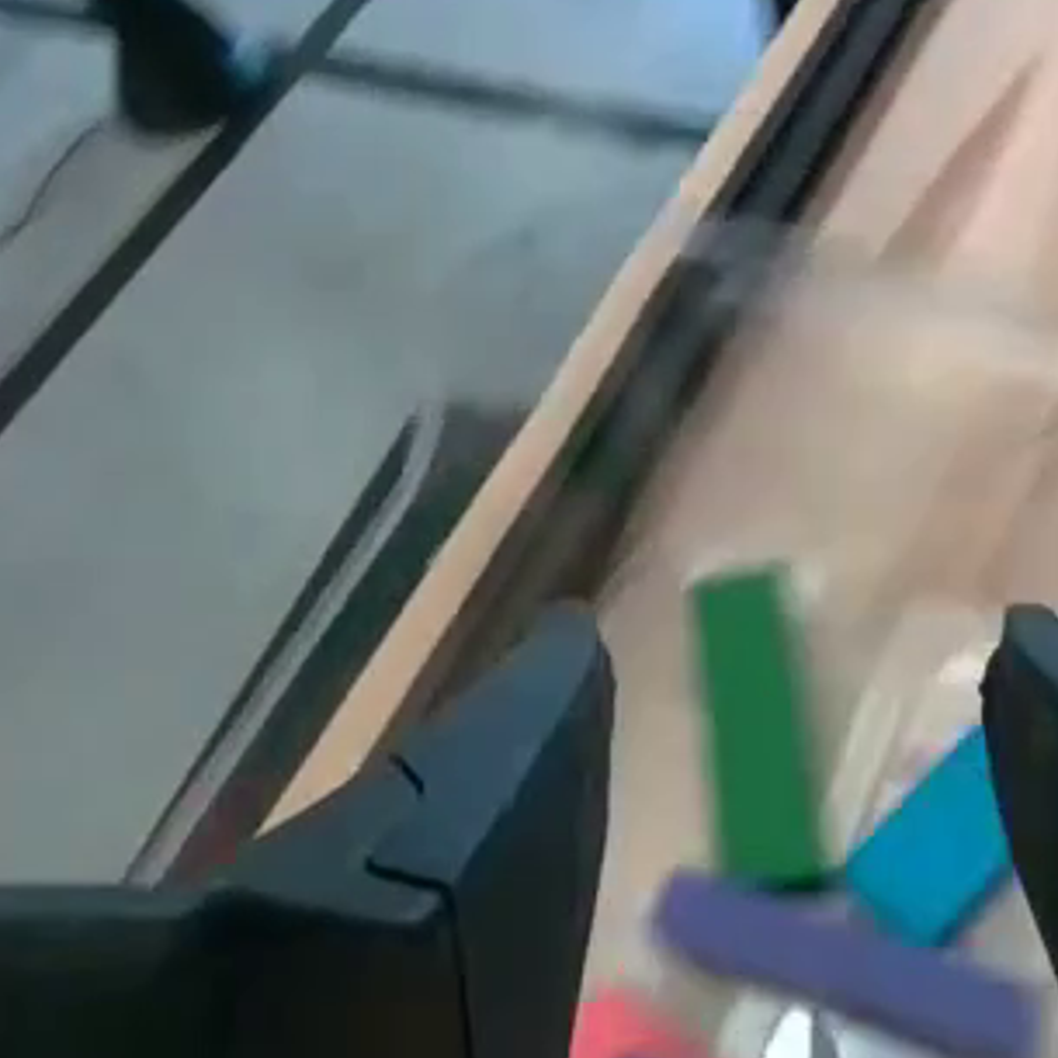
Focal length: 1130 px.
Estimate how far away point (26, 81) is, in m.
2.033
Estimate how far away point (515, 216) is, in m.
1.635
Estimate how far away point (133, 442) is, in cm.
152.3
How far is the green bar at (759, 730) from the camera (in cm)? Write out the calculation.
True span ≈ 2.3 cm
Edges: (704, 737), (807, 724)
Span in pixels = √((807 - 704)² + (737 - 724)²) = 104 px
Distance from the camera = focal length · true span / span in pixels = 1130 · 2.3 / 104 = 25.0 cm
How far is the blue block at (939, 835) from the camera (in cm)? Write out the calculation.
True span ≈ 2.5 cm
Edges: (902, 798), (993, 889)
Span in pixels = √((993 - 902)² + (889 - 798)²) = 129 px
Distance from the camera = focal length · true span / span in pixels = 1130 · 2.5 / 129 = 21.9 cm
